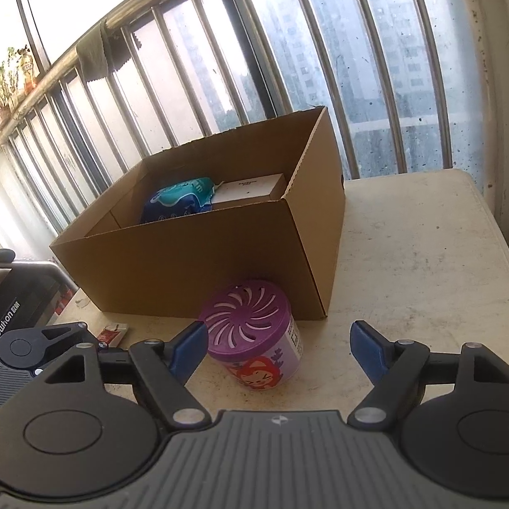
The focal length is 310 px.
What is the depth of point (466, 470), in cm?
3.5
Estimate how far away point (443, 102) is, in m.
0.52
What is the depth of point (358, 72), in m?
0.57
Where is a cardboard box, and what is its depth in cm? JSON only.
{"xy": [161, 267], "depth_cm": 22.5}
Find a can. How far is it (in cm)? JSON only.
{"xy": [253, 333], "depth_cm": 16.5}
